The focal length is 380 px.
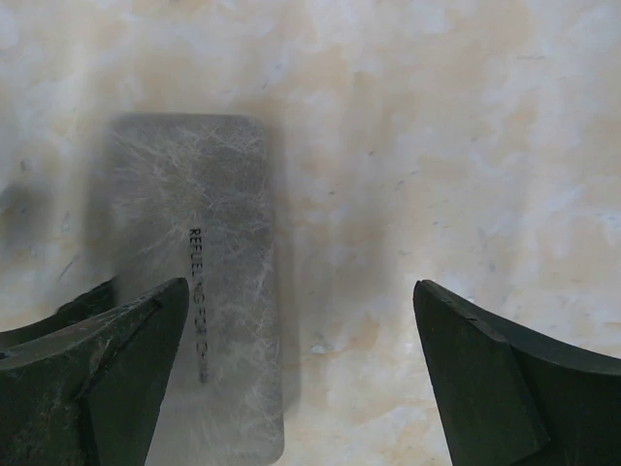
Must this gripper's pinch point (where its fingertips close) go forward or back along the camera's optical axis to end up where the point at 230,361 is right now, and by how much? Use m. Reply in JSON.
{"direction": "forward", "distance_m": 0.022}

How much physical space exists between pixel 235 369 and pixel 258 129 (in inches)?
4.24

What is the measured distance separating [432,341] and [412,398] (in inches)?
3.58

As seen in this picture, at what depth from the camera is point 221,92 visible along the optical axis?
7.86 inches

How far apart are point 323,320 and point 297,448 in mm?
73

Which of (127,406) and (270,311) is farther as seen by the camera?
(270,311)

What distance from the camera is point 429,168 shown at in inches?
7.72

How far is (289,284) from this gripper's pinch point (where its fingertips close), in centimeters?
5.5

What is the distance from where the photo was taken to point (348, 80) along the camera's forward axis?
0.196 m

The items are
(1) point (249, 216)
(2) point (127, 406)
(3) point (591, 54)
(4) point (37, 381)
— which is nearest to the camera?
(4) point (37, 381)

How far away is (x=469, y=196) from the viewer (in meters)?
0.196

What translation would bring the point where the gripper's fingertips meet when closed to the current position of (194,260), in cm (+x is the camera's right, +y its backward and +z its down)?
(-4.8, -1.9, -0.9)

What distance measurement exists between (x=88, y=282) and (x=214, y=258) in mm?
91

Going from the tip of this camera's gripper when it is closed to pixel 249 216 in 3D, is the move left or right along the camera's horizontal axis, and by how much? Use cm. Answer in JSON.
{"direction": "left", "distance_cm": 2.3}

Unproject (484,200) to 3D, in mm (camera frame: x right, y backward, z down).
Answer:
(90, -196, -18)

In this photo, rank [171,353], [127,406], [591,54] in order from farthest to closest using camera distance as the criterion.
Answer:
[591,54]
[171,353]
[127,406]

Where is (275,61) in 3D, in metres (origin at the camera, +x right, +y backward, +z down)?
(-0.018, -0.197, -0.091)

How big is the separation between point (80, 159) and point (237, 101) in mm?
92

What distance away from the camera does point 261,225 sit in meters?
0.168

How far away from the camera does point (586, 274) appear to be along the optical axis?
19.5 cm

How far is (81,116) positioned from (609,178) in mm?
279

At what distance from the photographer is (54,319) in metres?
0.136

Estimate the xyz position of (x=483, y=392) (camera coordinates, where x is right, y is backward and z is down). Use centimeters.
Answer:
(4.3, -9.3, 3.9)

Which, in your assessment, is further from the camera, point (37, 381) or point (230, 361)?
point (230, 361)

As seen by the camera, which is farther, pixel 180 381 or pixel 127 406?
pixel 180 381

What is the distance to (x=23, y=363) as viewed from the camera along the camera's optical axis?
70 millimetres

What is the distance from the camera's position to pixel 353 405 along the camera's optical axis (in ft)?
0.671
